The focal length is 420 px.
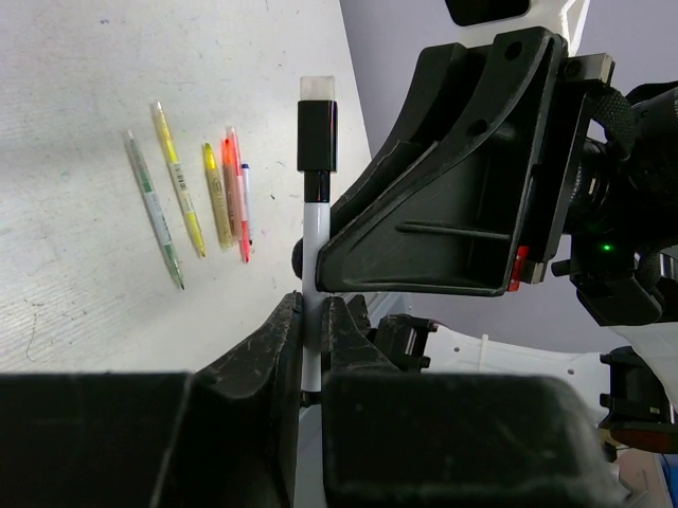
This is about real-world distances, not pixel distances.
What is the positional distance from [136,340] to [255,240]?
17.3 centimetres

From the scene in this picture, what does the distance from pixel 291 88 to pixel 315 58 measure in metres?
0.080

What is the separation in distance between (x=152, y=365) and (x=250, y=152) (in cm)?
24.7

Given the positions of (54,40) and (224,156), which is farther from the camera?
(224,156)

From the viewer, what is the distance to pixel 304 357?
13.8cm

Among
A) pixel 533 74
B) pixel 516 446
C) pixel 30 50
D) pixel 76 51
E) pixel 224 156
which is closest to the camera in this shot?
pixel 516 446

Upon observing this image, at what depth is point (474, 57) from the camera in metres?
0.178

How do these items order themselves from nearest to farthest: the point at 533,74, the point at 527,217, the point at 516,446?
the point at 516,446 → the point at 533,74 → the point at 527,217

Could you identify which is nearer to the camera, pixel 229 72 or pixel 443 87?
pixel 443 87

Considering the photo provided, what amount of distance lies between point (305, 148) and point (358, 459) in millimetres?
121

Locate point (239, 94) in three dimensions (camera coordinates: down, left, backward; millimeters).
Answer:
(-179, 100, -455)

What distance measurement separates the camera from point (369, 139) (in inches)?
28.82

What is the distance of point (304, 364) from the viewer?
13.6 centimetres

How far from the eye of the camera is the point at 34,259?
0.287 metres

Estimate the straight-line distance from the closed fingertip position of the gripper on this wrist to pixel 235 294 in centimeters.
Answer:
31.5

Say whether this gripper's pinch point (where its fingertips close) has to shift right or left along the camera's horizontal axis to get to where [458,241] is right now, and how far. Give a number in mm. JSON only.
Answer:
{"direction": "right", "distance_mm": 56}

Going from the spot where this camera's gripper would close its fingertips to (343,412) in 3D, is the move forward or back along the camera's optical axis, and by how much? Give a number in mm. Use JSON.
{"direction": "back", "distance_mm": 117}

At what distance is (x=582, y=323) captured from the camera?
69.8 centimetres

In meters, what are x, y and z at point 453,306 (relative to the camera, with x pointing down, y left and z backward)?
(0.095, -0.241, -0.816)

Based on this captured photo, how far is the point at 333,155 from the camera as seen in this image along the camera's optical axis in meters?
0.140

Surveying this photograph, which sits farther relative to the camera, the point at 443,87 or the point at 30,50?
the point at 30,50

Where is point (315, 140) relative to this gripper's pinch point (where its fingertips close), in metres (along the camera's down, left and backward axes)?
(-0.056, 0.000, 0.011)

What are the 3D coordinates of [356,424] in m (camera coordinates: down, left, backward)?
(0.013, -0.002, -0.031)

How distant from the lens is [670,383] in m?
0.342

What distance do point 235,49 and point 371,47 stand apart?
0.305 metres

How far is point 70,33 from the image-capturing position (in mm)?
308

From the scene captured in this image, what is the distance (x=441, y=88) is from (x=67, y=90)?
281 mm
